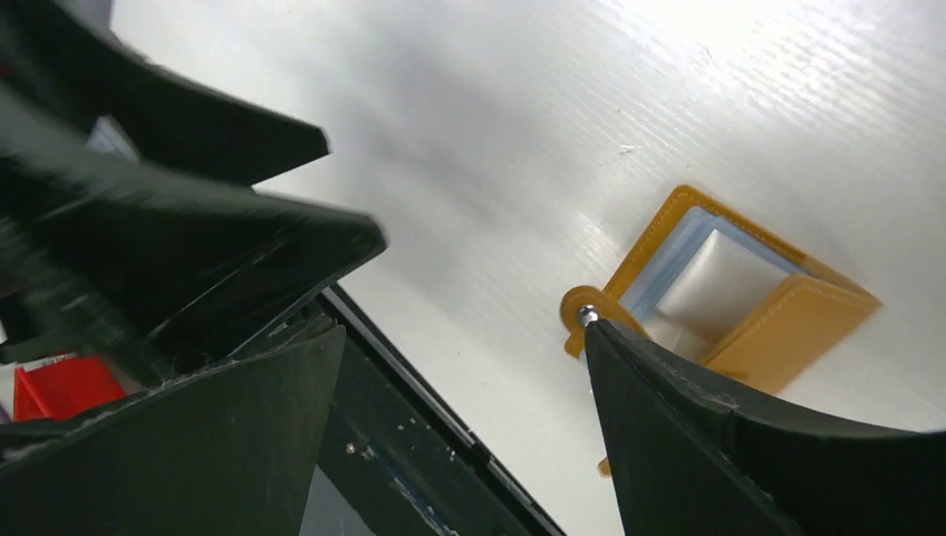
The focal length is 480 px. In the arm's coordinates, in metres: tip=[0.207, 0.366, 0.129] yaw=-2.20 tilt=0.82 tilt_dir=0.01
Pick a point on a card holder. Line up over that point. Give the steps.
Card holder: pixel (812, 304)
Going straight down, the gripper lands at: (586, 256)
Gap right in the picture ≈ 0.096 m
Gap up in the picture ≈ -0.002 m
Picture right, in the arm's axes = (cos(yaw), sin(yaw)) = (cos(-2.20), sin(-2.20)) = (-0.589, -0.808)
Picture up, in the arm's axes = (-sin(yaw), cos(yaw)) = (0.808, -0.589)
Move = gap right · picture right + gap up · picture up = 0.096 · (-0.589, -0.808) + (-0.002) · (0.808, -0.589) = (-0.058, -0.076) m
Target = tip + move = (0.207, 0.366) + (-0.058, -0.076) = (0.149, 0.290) m
Length of the move = √((-0.058)² + (-0.076)²) = 0.096 m
Lined up before the move (within 0.02 m)? 0.096 ≥ 0.02, so no
